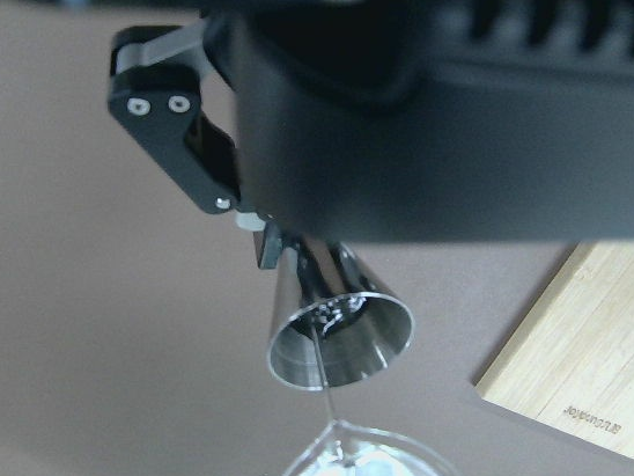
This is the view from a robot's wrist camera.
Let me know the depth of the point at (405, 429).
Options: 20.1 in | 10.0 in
20.1 in
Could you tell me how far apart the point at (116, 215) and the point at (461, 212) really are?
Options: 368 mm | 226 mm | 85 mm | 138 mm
368 mm
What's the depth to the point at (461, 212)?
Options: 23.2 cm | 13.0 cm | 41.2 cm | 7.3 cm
7.3 cm
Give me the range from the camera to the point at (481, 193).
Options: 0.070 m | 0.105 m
0.070 m
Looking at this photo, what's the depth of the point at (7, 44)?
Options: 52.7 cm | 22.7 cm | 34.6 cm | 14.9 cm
34.6 cm
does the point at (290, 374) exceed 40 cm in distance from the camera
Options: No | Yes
No
